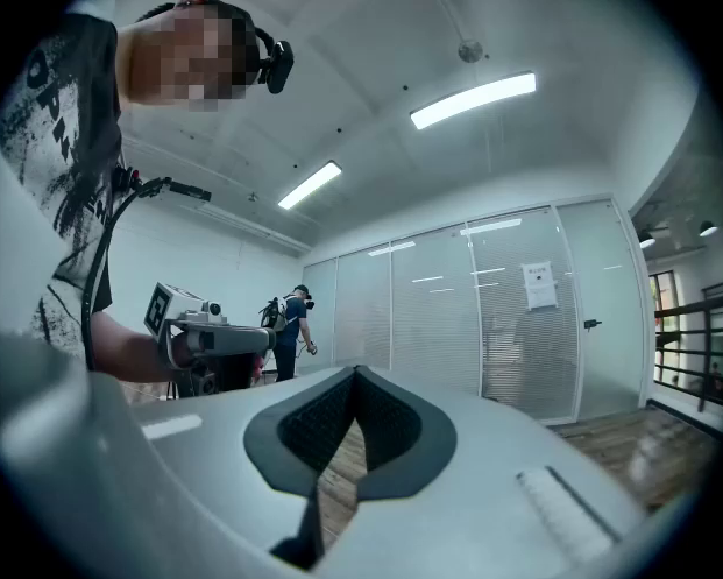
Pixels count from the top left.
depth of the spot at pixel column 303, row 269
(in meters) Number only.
3.59
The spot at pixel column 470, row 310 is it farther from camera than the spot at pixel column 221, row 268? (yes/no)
no
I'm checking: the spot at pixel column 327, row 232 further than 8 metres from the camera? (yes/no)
no
